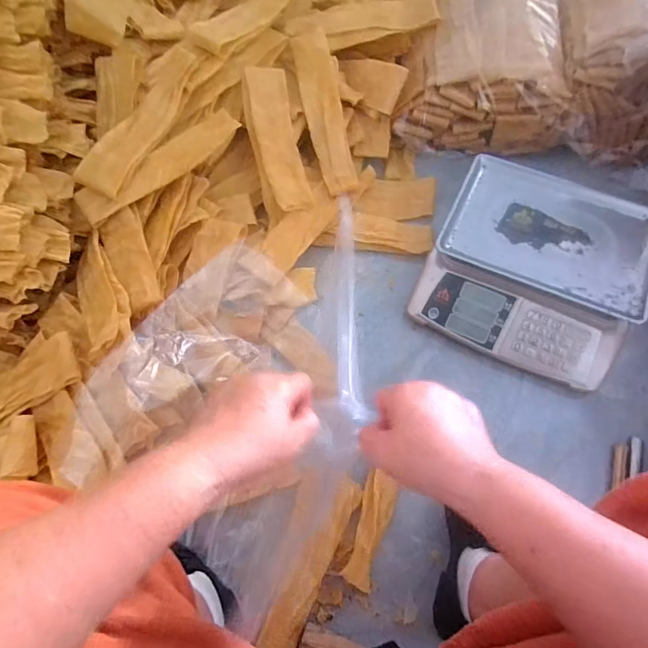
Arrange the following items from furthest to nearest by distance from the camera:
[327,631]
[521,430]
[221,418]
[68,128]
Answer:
[68,128] > [521,430] > [327,631] > [221,418]

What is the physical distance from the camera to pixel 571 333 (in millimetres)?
682

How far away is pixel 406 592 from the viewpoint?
0.600 meters

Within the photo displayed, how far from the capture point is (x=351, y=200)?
0.835 m

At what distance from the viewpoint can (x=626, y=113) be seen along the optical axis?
2.681 feet

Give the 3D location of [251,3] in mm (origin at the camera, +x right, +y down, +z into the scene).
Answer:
(-154, -676, 877)

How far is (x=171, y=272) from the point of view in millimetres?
748

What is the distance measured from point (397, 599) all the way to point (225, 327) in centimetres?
49.7

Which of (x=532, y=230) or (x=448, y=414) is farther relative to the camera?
(x=532, y=230)

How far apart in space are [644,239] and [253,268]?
0.670 metres

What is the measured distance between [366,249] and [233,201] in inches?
11.04

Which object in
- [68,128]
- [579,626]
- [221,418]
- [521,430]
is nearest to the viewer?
[579,626]

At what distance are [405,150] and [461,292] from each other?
402 millimetres

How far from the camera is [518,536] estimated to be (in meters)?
0.234

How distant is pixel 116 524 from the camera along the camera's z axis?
231 mm

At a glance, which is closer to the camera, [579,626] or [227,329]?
[579,626]

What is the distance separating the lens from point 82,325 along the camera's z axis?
0.690 m

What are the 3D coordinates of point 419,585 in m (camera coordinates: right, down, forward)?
(0.138, 0.379, 0.602)

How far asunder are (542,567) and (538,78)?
0.857 meters

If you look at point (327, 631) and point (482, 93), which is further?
point (482, 93)

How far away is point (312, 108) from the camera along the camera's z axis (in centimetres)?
84.5

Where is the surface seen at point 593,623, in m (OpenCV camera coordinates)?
(0.133, 0.147, 0.204)

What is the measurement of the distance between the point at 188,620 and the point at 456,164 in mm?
928
